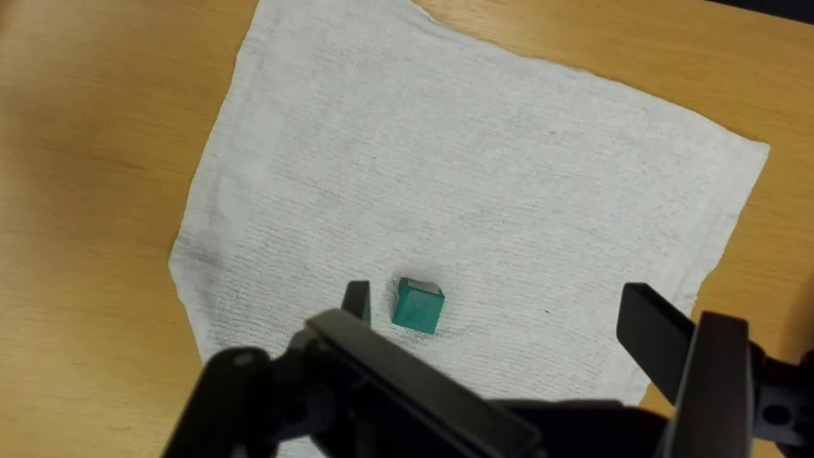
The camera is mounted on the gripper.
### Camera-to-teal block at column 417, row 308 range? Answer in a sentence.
Along the camera's viewing axis, the teal block at column 417, row 308 is 36.2 centimeters out.

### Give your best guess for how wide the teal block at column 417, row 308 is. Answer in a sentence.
The width of the teal block at column 417, row 308 is 3.6 centimeters.

